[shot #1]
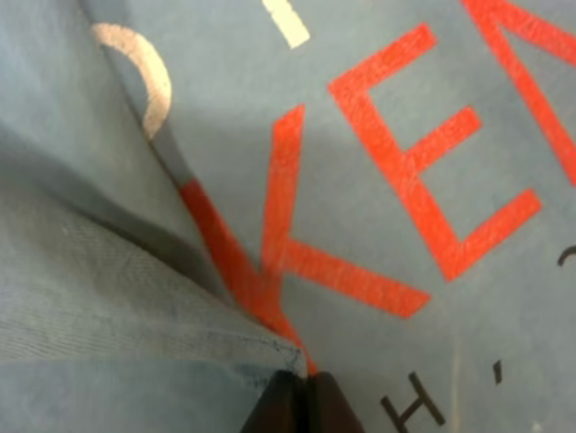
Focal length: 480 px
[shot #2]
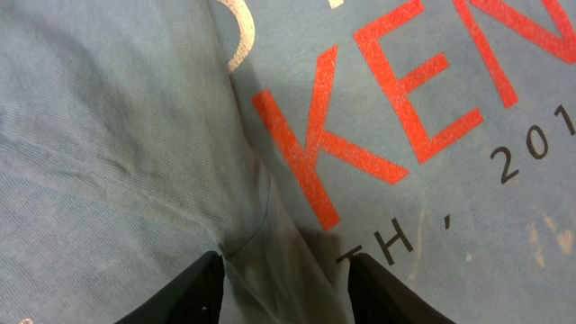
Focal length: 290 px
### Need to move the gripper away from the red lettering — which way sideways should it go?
left

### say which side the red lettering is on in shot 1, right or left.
right

